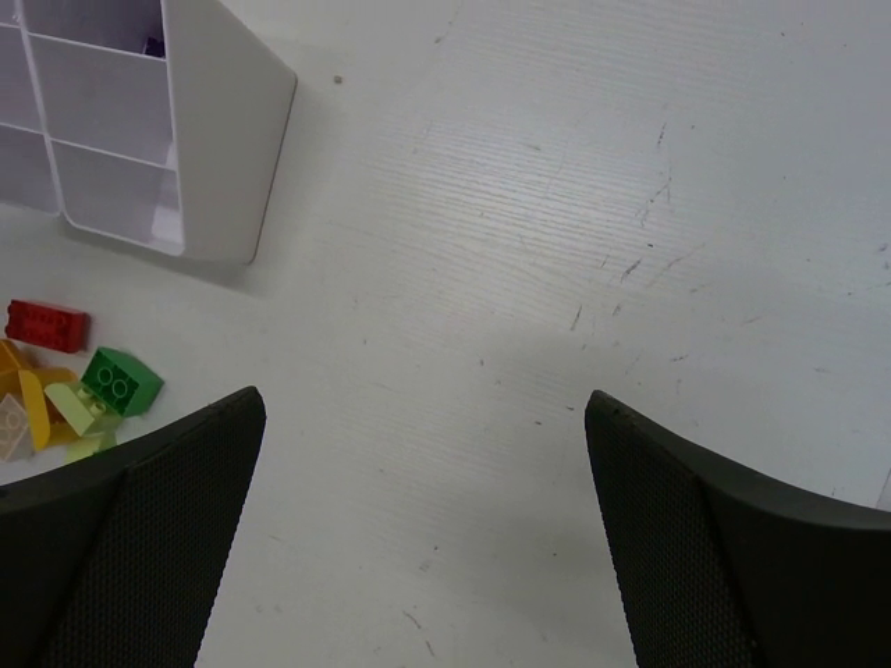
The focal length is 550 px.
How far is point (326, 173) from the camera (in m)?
0.377
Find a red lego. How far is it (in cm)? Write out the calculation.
Pixel: (57, 327)
Edge pixels: (42, 345), (50, 305)
Span in pixels = √((50 − 42)² + (345 − 305)²) = 41 px
Actual span ≈ 3.2 cm
Depth = focal length × actual span ÷ span in pixels = 550 × 3.2 ÷ 41 = 42.9 cm
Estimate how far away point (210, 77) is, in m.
0.301
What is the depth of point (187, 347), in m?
0.408
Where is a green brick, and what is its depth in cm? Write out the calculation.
Pixel: (119, 379)
Edge pixels: (92, 359), (151, 404)
Span in pixels = √((151 − 92)² + (404 − 359)²) = 74 px
Actual span ≈ 5.5 cm
Depth = focal length × actual span ÷ span in pixels = 550 × 5.5 ÷ 74 = 40.9 cm
